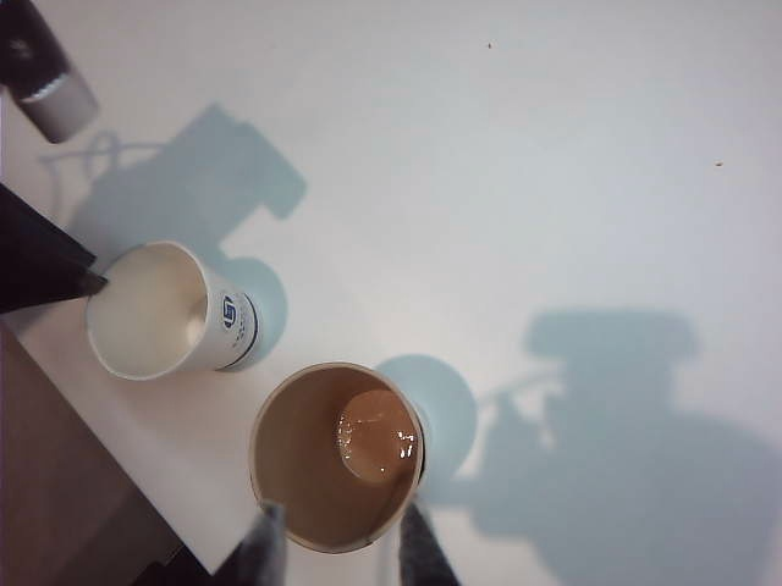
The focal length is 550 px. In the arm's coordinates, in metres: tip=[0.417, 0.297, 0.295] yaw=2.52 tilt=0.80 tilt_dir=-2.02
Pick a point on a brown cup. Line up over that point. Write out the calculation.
Brown cup: at (336, 470)
Where the gripper would land: (460, 451)
Error right in the image ≈ -0.064 m
Error up in the image ≈ -0.010 m
Image right, in the arm's axes = (cos(yaw), sin(yaw)) = (cos(2.52), sin(2.52)) = (-0.813, 0.582)
Image up, in the arm's axes = (-sin(yaw), cos(yaw)) = (-0.582, -0.813)
Move = error right × image right + error up × image up = -0.064 × (-0.813, 0.582) + (-0.010) × (-0.582, -0.813) = (0.058, -0.029) m
Target = tip + move = (0.417, 0.297) + (0.058, -0.029) = (0.475, 0.268) m
Distance to move = √(0.058² + (-0.029)²) = 0.065 m
Lined up already (within 0.02 m)? 0.065 ≥ 0.02, so no
